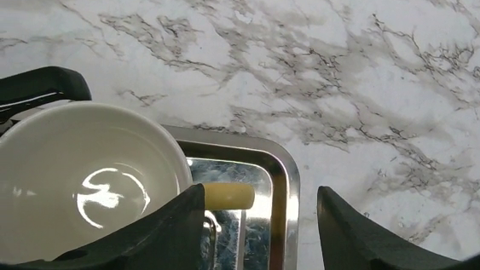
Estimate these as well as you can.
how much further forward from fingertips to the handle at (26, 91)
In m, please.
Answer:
approx. 0.026 m
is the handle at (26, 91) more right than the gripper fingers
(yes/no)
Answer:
no
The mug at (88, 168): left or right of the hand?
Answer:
left
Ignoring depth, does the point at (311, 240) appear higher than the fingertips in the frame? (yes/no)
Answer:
no
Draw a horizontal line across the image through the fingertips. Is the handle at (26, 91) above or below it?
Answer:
above
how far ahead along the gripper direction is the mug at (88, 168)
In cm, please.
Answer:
approx. 1.3 cm
